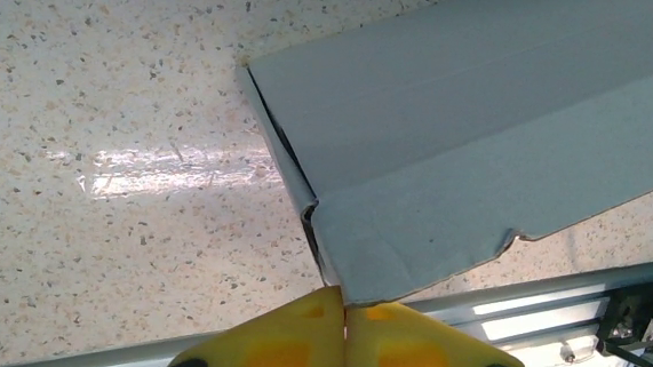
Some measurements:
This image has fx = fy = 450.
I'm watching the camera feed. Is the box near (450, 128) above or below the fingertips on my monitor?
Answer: Above.
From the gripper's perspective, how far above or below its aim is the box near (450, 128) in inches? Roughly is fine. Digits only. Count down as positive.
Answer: -1
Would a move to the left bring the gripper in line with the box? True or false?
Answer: False.
